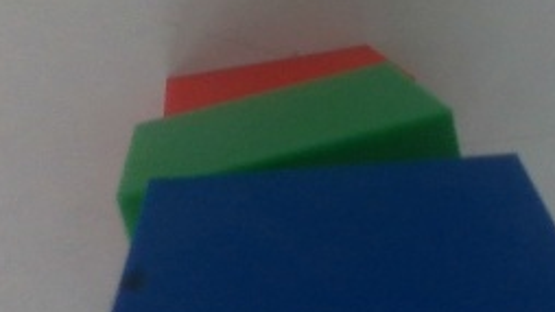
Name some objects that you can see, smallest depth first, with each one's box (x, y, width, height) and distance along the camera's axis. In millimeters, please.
green block: [118, 63, 341, 173], 165 mm
red block: [164, 46, 221, 70], 217 mm

